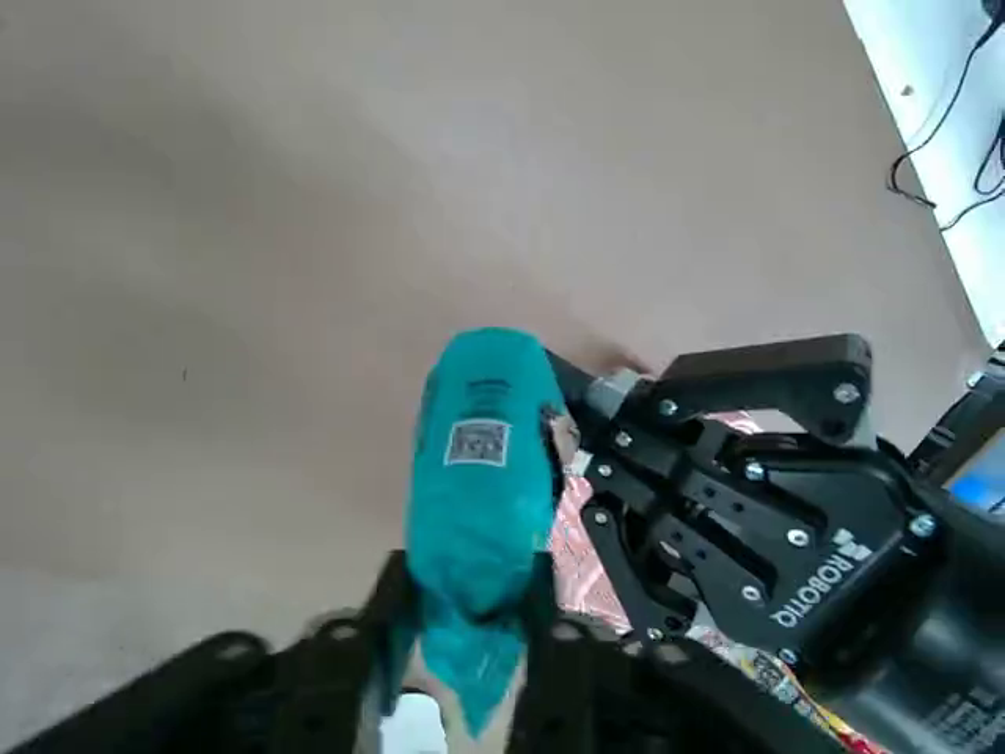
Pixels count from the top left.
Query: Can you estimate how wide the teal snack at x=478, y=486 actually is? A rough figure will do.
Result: Approx. 3 centimetres
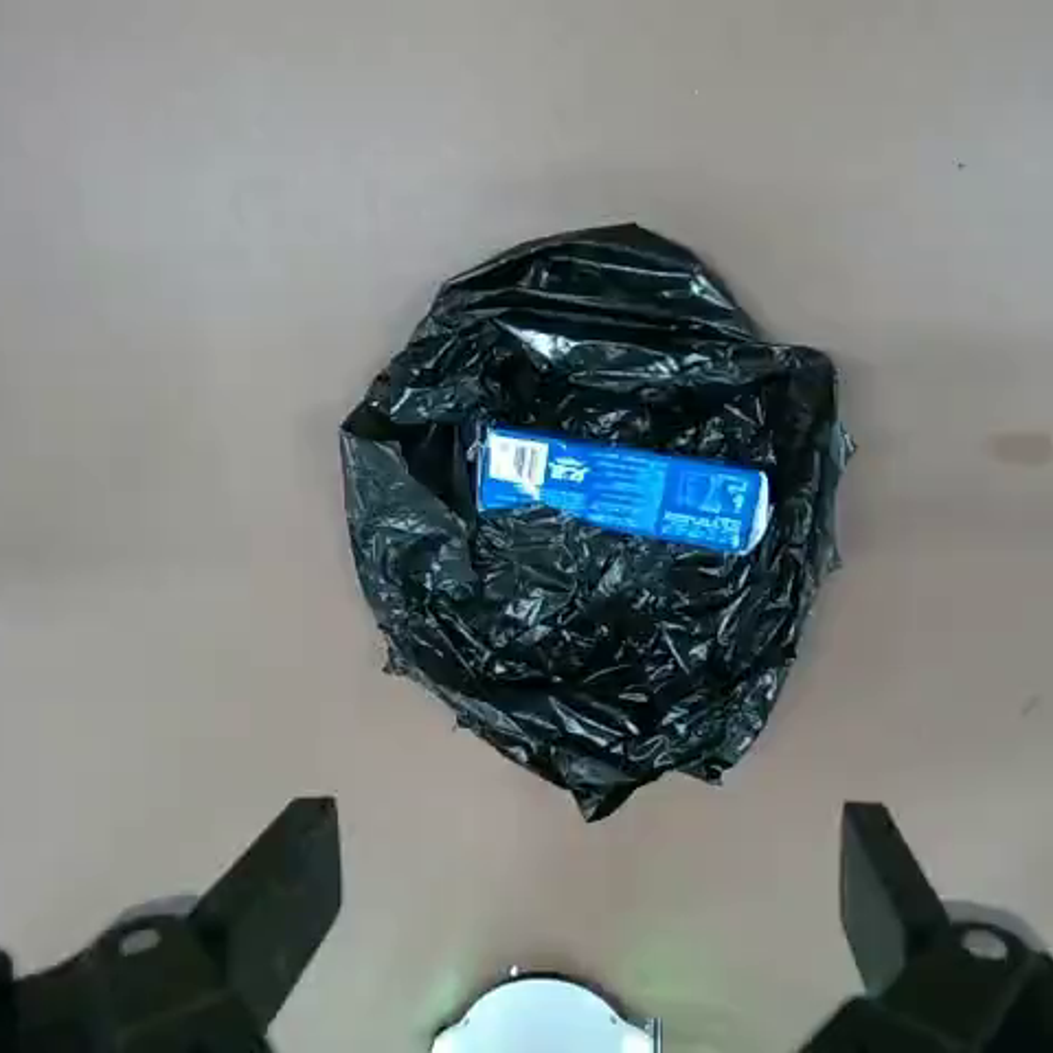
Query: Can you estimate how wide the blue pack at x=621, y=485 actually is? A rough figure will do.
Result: Approx. 5 centimetres
